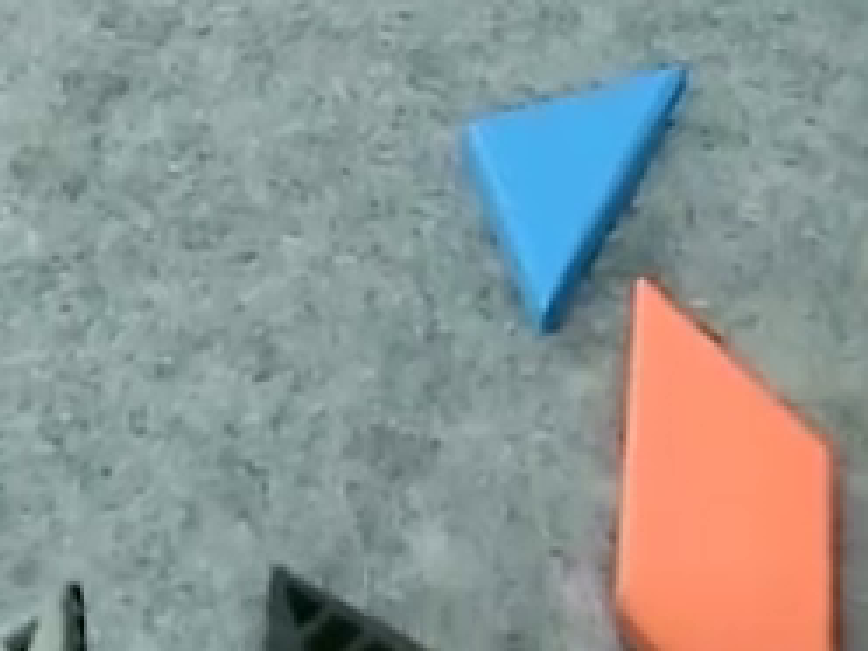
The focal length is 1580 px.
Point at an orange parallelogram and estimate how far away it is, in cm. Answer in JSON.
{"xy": [722, 481], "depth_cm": 19.7}
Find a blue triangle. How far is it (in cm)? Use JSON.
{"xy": [558, 162], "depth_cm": 22.4}
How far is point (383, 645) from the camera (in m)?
0.116
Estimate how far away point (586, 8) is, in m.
0.248
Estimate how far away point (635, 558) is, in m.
0.194
